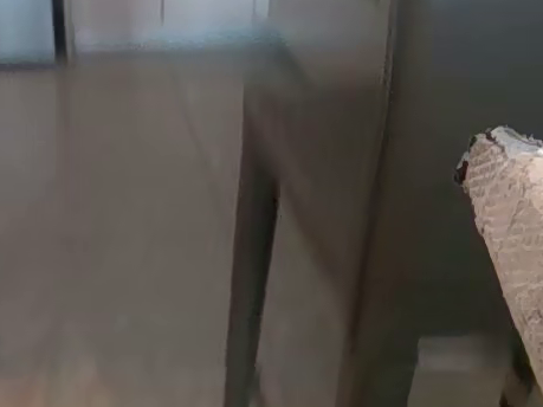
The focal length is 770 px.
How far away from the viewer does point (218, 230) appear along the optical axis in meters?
1.614

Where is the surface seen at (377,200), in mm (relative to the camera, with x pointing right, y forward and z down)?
(58, 466, -2)

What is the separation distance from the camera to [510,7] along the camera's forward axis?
41.0 centimetres

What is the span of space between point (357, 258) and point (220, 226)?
114.5 cm

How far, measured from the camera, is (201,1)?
257.7cm

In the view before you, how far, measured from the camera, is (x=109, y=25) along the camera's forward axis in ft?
8.300

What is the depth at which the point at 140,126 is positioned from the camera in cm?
203.3

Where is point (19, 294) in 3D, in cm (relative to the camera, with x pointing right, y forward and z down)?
(-46.3, 135.3, 16.9)

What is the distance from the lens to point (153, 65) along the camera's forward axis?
245.3 centimetres

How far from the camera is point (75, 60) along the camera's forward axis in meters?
2.437

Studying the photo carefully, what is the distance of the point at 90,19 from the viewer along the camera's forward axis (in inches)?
98.46

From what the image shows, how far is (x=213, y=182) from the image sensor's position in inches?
70.32

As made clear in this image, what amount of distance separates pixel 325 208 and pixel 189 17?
2129mm

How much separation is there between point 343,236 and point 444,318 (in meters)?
0.086

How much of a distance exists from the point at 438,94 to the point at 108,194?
4.439ft

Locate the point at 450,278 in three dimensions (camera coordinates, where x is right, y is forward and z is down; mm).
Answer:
(102, 488, 45)
